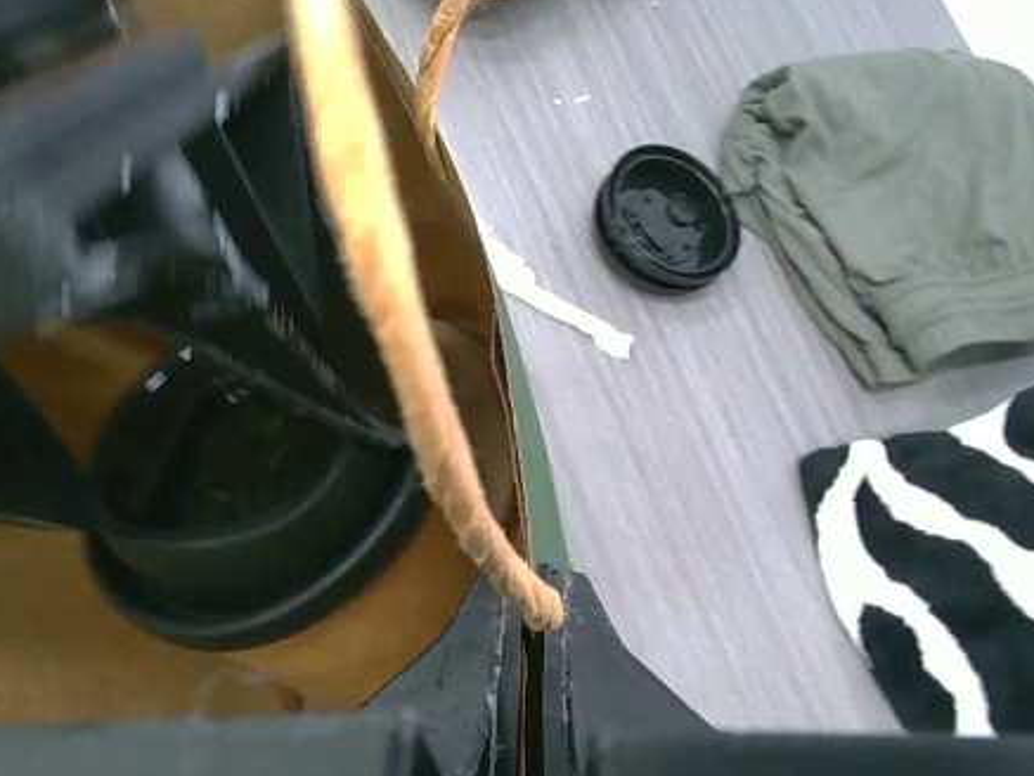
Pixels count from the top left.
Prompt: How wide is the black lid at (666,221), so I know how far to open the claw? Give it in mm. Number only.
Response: 87

